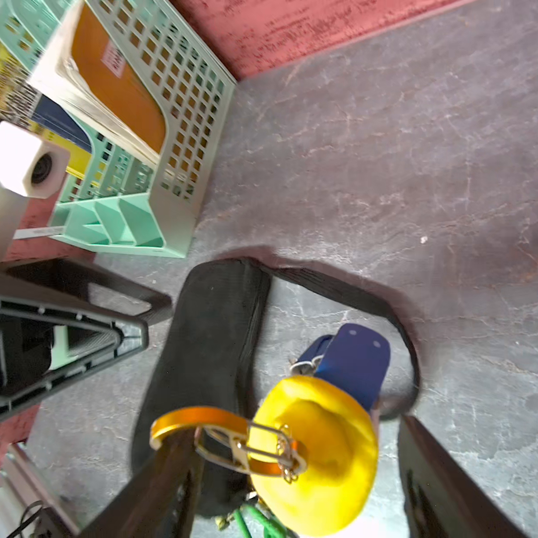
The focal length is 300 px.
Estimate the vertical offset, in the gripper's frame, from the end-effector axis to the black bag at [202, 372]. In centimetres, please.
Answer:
down 18.0cm
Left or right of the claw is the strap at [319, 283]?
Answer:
right
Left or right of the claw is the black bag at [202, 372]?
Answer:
left
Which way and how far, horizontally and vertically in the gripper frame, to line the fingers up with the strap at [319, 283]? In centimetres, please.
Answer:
right 2.6cm / down 8.4cm
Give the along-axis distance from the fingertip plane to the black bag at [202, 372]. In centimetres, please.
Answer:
20.4cm
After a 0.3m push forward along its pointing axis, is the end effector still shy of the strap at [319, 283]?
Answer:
no
